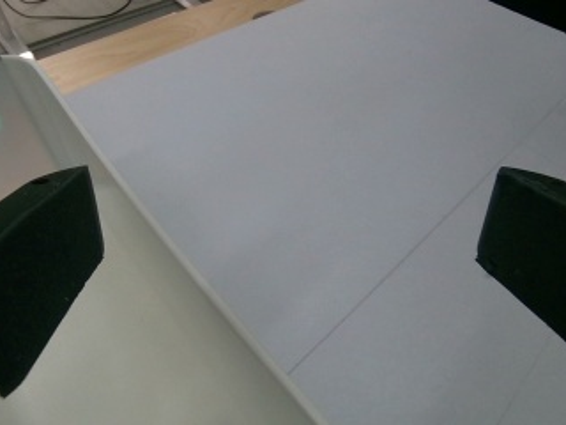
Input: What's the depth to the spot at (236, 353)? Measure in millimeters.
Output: Roughly 147 mm
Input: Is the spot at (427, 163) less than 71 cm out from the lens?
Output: Yes
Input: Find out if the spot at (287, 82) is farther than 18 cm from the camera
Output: Yes
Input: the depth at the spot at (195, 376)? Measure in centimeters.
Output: Roughly 20.1 cm
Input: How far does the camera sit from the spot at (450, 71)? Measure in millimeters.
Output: Roughly 411 mm
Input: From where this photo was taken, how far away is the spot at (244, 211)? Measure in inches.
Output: Roughly 10.7 in
